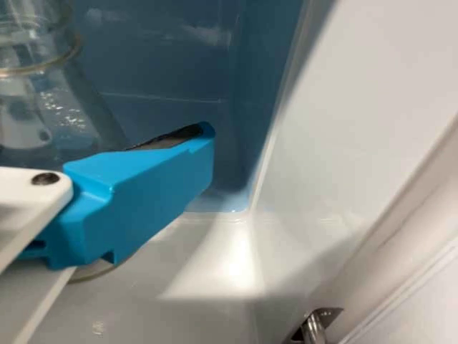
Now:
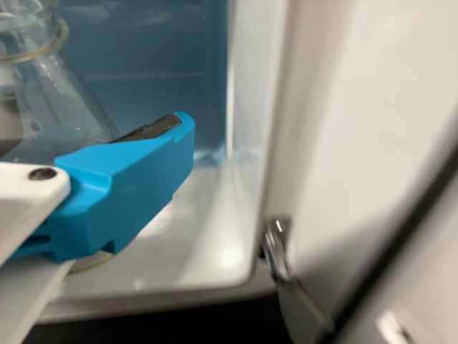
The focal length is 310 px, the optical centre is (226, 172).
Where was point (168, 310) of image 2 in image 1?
out of view
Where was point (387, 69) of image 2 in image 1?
out of view
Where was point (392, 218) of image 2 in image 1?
out of view
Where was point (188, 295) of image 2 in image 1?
out of view
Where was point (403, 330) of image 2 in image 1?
out of view
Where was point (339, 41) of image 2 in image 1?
out of view
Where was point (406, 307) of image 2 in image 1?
out of view
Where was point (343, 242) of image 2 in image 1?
out of view
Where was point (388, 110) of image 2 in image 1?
out of view
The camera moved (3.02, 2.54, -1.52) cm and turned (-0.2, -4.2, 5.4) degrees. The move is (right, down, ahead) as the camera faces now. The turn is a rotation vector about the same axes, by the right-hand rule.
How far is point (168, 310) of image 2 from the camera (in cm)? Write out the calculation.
In image 1: out of view, so can't triangulate
Depth: about 17.6 cm
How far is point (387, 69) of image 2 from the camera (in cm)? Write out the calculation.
In image 1: out of view, so can't triangulate
Depth: about 6.3 cm
